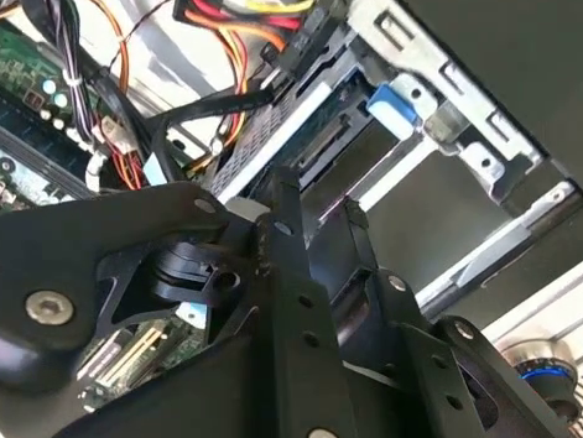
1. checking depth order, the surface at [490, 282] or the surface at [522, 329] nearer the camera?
The surface at [490, 282].
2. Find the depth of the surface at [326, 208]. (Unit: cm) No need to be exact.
Approx. 19 cm.
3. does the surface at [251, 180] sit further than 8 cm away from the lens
Yes.
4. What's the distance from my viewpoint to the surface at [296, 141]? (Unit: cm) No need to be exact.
Approx. 18 cm.
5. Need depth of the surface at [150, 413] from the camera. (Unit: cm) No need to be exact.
Approx. 6 cm.
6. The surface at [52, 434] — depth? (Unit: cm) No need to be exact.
Approx. 6 cm.
